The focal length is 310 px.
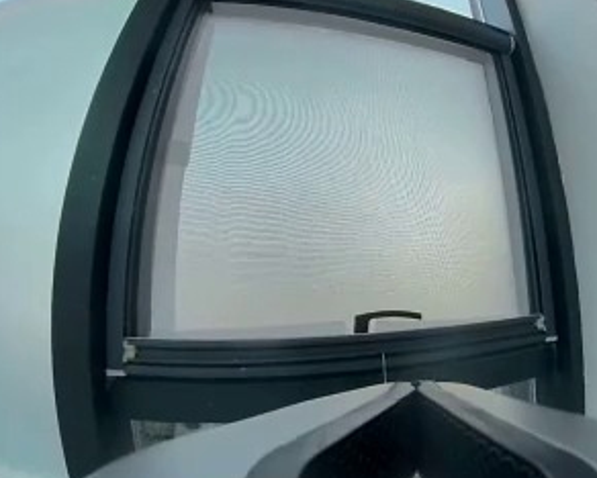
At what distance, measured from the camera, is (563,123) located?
1.668 feet

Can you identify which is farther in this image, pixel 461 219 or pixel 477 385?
pixel 461 219

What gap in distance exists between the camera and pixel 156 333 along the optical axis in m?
0.563

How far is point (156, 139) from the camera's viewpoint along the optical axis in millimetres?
582

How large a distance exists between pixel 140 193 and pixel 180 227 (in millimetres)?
97

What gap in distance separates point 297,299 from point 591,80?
76.7 cm

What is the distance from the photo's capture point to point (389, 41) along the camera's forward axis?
2.350 feet

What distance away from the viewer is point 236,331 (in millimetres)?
565

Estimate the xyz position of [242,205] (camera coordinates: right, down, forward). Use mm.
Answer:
(-107, -64, 614)

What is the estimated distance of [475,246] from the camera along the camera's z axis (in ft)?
1.983

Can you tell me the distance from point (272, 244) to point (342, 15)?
551 millimetres

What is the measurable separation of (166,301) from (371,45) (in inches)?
29.10

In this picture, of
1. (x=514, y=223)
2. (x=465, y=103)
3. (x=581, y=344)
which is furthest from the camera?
(x=465, y=103)

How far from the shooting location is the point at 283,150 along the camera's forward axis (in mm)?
640

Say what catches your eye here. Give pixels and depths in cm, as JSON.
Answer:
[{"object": "bar", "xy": [340, 344], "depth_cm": 51.1}]

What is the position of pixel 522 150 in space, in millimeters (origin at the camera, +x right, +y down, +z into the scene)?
(499, -215, 567)

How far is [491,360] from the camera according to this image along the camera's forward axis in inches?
19.18

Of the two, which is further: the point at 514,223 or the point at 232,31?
the point at 232,31
